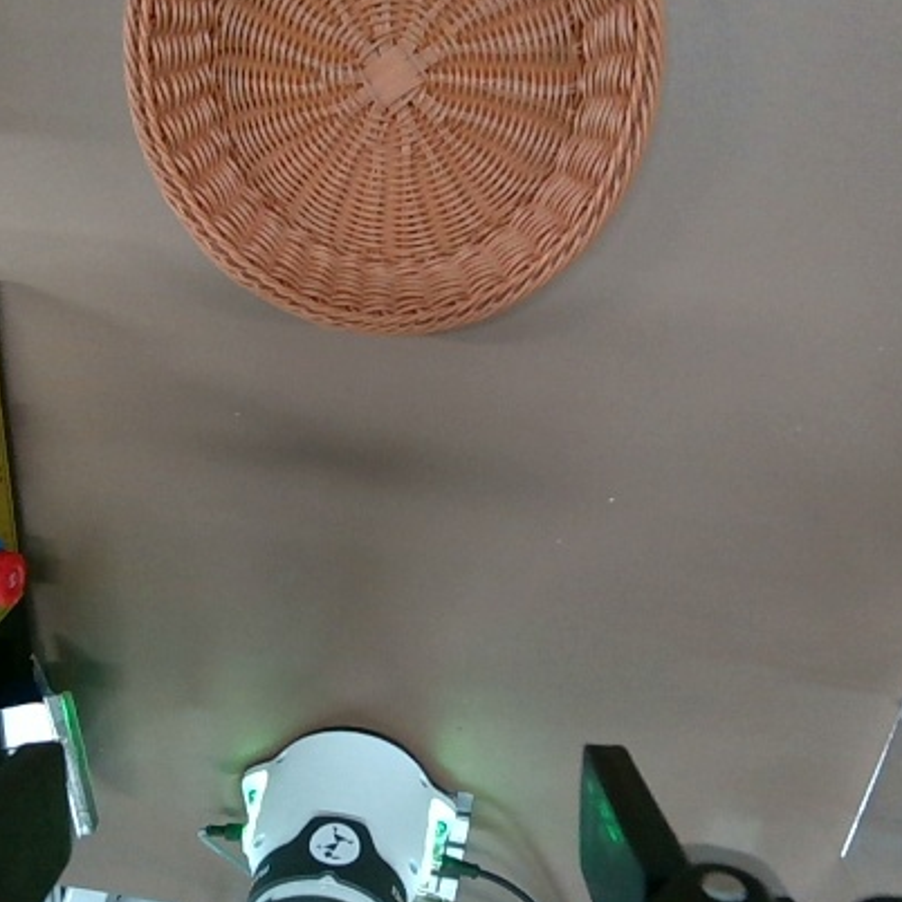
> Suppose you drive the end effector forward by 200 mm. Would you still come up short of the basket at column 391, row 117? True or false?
true
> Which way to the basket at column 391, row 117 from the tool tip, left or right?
The answer is right.
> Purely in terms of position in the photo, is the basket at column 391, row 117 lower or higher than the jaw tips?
In the photo, the basket at column 391, row 117 appears higher than the jaw tips.
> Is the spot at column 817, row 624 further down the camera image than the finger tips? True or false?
False.
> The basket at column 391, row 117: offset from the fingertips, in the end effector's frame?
Shift 12 mm right, 206 mm up and 398 mm forward.
